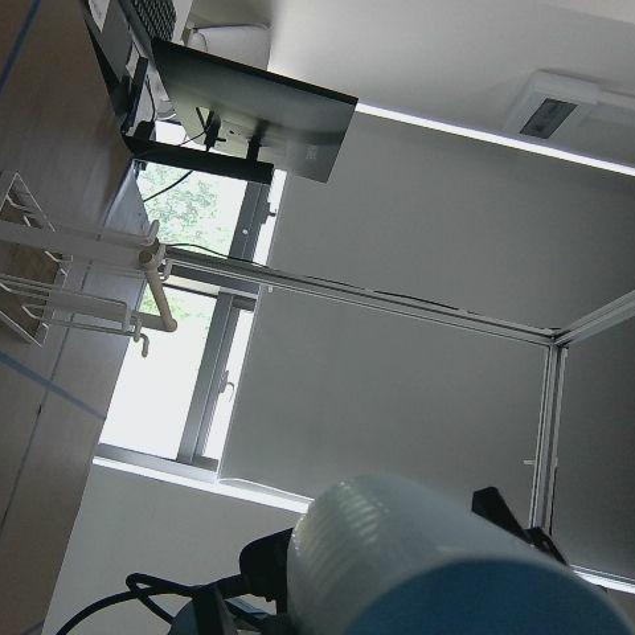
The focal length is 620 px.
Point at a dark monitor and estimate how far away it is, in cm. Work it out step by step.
Position in the image: (277, 119)
Opposite edges: (165, 88), (341, 140)
Size in the image = √((341 − 165)² + (140 − 88)²) = 184 px
Real size ≈ 31.1 cm
Depth = focal length × real size ÷ size in the image = 620 × 31.1 ÷ 184 = 104.8 cm
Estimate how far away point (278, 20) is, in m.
2.356
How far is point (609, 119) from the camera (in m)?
2.452
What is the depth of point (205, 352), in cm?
272.9
